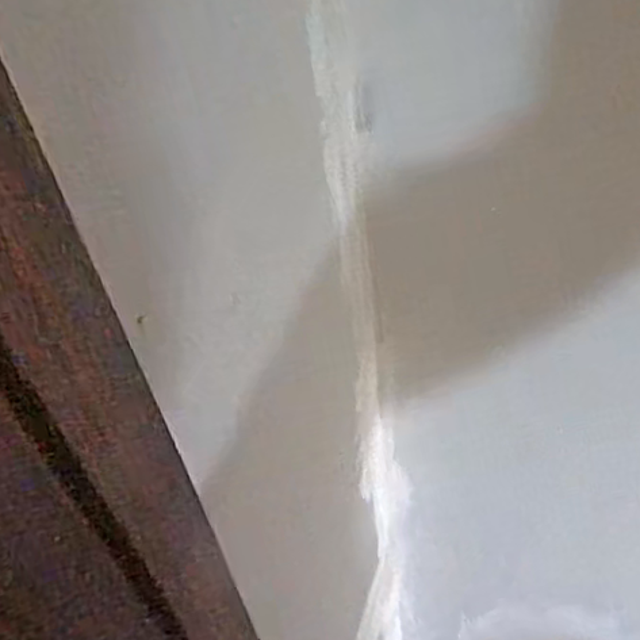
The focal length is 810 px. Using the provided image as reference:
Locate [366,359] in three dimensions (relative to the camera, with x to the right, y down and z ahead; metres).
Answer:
(0.040, 0.033, 0.687)

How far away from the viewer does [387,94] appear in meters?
0.547

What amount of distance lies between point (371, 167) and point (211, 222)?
0.201 metres

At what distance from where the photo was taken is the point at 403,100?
54.9cm

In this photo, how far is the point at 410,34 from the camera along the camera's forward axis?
51.8 cm

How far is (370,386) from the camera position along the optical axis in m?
0.713

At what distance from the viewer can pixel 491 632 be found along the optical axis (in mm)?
1097

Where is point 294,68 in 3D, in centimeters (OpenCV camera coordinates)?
(-1.0, -12.9, 45.7)

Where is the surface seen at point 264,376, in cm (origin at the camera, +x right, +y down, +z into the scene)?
(-2.9, 3.3, 47.3)

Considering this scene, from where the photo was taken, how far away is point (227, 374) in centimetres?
43.2

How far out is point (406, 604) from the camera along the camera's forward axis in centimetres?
113.1

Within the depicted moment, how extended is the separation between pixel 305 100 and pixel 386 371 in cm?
30.7

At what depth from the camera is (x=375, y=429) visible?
2.502ft

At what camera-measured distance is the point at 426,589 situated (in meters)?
1.108

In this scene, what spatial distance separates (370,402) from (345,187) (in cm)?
22.7
